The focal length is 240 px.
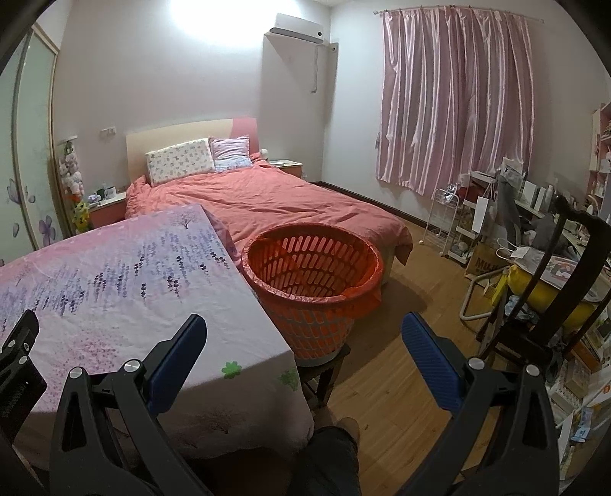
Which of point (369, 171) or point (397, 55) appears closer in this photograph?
point (397, 55)

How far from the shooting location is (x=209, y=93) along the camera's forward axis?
1.955 metres

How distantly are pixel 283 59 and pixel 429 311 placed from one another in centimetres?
306.5

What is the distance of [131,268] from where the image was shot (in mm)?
356

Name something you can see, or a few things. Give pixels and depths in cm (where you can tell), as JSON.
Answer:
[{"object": "dark chair", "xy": [565, 274]}, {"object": "white wire rack", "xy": [444, 221]}, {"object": "orange slatted basket", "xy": [313, 274], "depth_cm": 61.7}, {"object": "salmon cover", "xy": [290, 202], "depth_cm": 141.9}]

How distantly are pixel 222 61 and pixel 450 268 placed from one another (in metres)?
3.025

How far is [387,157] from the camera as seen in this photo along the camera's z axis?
7.899ft

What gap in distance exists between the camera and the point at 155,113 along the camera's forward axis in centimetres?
171.0

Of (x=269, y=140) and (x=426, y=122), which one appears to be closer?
(x=426, y=122)

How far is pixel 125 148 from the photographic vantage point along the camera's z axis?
5.478ft

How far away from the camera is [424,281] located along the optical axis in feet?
5.008

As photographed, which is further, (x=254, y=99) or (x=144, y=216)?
(x=254, y=99)

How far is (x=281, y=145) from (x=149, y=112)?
1.664m

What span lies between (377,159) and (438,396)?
2874 mm

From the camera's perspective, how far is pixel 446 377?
2.52 inches

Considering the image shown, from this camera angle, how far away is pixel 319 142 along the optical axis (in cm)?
310.2

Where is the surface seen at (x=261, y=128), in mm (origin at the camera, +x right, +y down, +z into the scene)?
(-522, -1421, 2510)

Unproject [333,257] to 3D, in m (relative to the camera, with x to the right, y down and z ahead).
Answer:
(0.069, 0.022, 0.580)
